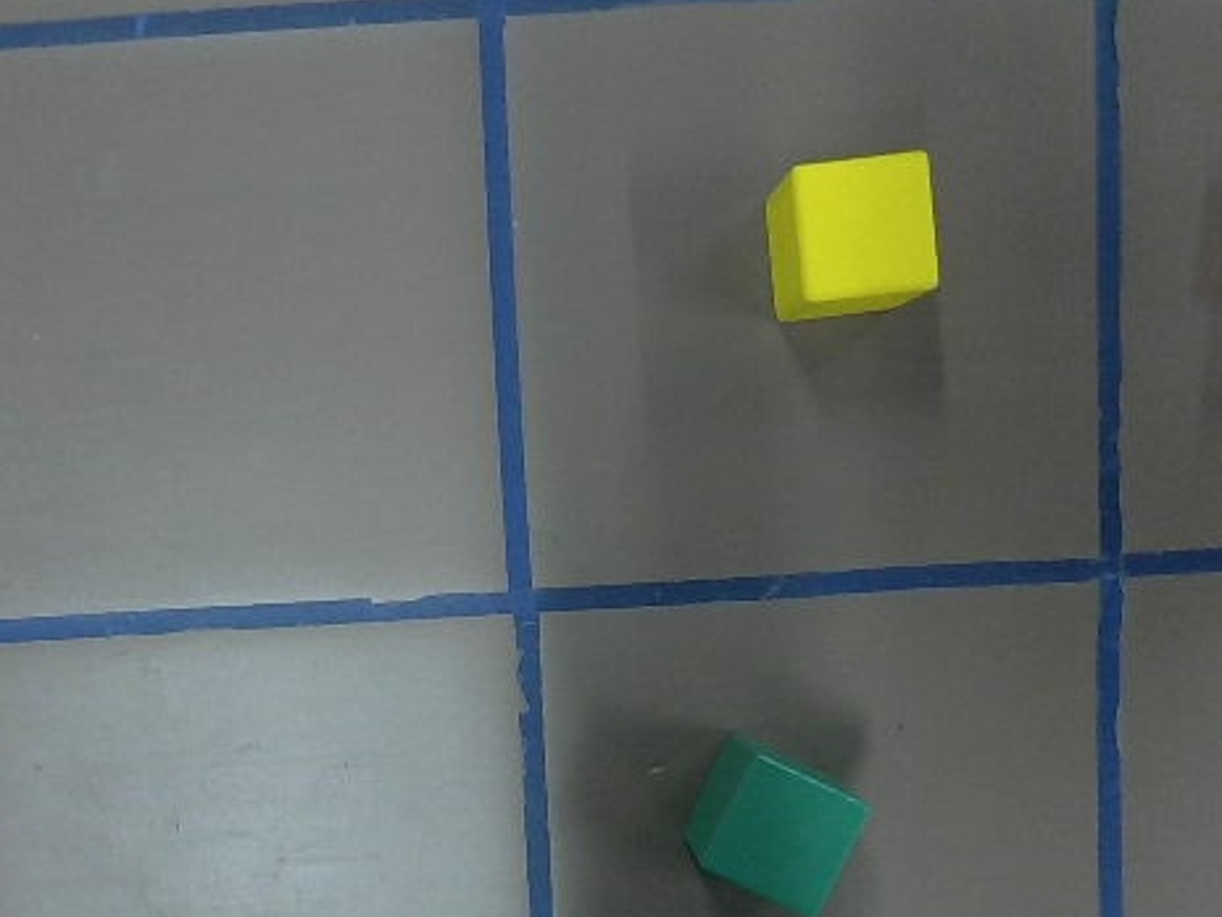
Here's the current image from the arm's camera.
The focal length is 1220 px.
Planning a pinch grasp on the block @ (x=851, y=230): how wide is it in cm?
About 5.9 centimetres across.
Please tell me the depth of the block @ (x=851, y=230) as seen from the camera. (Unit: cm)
Close to 44.1 centimetres.
